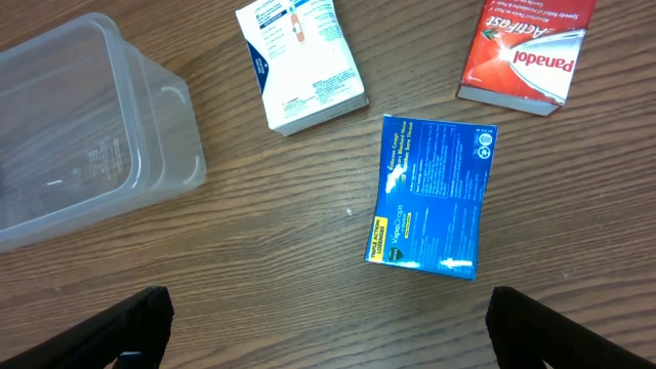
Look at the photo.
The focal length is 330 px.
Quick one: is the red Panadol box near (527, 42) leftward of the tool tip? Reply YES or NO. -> NO
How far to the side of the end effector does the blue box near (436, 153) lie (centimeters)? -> 7.9 centimeters to the right
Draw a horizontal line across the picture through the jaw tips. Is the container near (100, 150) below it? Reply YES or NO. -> NO
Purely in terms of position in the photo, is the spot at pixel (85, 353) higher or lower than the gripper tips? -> lower
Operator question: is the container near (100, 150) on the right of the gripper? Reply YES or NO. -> NO
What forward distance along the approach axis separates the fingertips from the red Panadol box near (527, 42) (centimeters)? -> 18.1 centimeters
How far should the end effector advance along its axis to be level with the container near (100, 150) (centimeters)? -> 25.2 centimeters
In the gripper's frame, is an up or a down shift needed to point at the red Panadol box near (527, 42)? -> up
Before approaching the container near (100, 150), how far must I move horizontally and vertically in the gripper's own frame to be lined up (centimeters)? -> 23.4 centimeters to the left / 4.0 centimeters down
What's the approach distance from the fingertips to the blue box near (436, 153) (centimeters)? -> 15.6 centimeters
